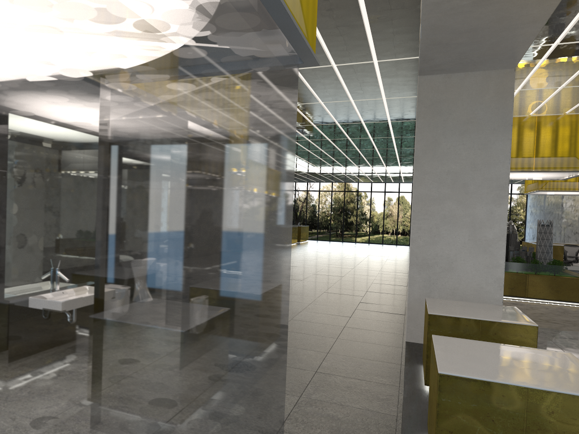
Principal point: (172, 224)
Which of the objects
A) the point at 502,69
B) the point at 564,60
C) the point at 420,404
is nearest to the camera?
the point at 420,404

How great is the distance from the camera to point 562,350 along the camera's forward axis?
960 cm

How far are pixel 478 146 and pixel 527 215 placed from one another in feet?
130

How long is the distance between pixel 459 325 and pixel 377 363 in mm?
1854

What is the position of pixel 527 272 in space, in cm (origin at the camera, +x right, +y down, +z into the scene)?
(1171, 158, 1592)

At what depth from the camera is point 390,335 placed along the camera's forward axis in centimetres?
1022

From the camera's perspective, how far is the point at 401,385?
7.19 m

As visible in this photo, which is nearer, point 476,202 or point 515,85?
point 476,202

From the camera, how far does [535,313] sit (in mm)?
13451

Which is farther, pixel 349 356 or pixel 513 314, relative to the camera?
pixel 349 356

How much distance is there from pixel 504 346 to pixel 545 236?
1583cm

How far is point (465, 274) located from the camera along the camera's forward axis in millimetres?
9349

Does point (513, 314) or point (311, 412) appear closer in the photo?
point (311, 412)

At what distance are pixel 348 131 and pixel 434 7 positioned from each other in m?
13.2

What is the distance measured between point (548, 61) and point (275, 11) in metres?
10.1

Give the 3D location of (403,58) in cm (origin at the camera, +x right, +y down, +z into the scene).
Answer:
(495, -355, 1031)

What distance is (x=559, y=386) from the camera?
13.0 feet

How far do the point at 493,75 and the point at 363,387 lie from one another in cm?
649

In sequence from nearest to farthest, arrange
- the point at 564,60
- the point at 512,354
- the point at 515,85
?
the point at 512,354 → the point at 564,60 → the point at 515,85

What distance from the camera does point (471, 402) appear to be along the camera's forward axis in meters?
4.14

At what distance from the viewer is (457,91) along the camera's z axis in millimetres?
9382

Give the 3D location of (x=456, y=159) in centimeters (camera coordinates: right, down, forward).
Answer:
(554, -127, 940)

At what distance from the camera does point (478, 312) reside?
278 inches
